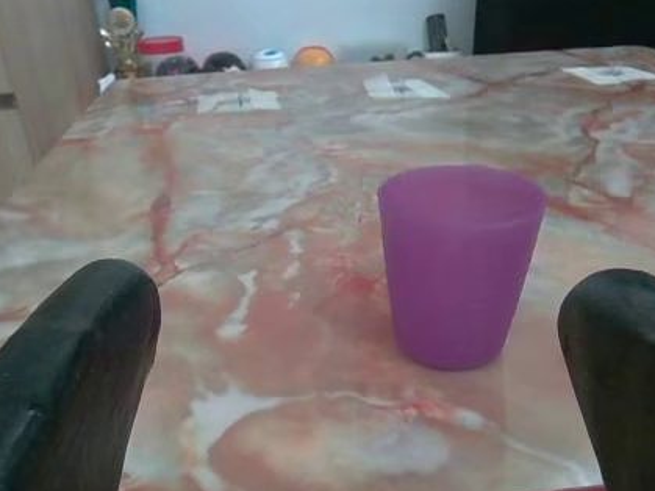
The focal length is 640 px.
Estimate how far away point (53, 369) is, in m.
0.070
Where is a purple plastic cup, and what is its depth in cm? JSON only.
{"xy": [454, 280], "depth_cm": 26.3}
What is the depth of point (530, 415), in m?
0.269
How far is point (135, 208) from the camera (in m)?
0.503
